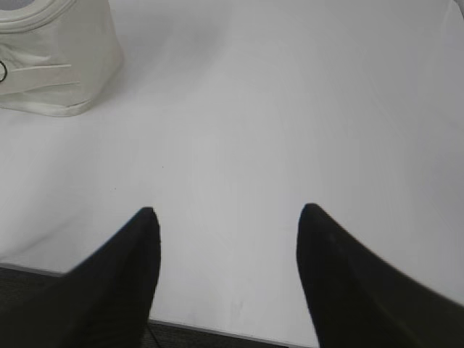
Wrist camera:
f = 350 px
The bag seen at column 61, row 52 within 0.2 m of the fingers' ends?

No

